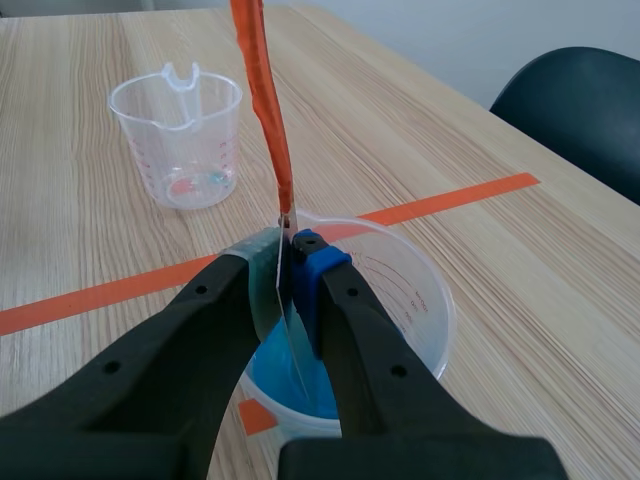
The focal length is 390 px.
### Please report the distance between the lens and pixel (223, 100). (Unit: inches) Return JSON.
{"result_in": 12.7}

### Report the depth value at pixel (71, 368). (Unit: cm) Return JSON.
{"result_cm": 22.4}

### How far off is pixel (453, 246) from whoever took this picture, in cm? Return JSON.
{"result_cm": 31.4}

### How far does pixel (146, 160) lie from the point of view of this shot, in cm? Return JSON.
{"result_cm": 28.8}

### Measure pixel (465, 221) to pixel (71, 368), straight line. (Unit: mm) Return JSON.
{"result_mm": 303}

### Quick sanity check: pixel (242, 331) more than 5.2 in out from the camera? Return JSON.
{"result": false}

